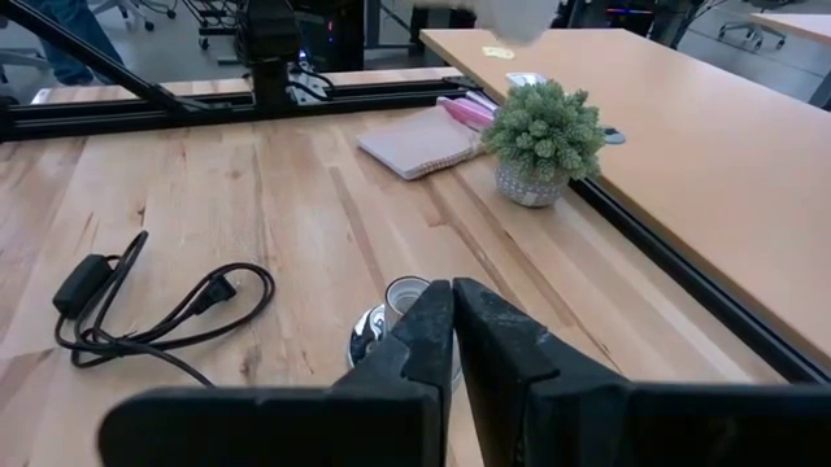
Planning a pinch grasp: is the plant at (545, 130) narrower than the 200 millimetres finger gap? (yes/no)
=> yes
Checking: how far is the plant at (545, 130) from my camera right now?
=> about 476 millimetres
